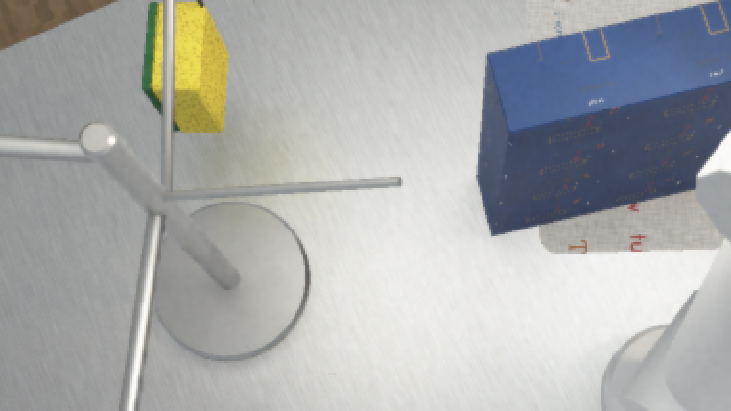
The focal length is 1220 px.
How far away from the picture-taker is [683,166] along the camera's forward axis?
34.90 inches

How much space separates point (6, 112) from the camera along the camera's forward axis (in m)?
1.030

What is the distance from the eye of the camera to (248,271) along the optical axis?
97.1 centimetres

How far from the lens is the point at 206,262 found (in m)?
0.860

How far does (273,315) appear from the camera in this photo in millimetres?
961

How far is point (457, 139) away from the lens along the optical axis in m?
1.000

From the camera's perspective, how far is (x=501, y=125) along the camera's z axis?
2.393ft

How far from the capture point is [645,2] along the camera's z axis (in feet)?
3.338

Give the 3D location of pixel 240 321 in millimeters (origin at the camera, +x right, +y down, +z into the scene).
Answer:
(-97, 90, 962)

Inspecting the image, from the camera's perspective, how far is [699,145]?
83.4 centimetres
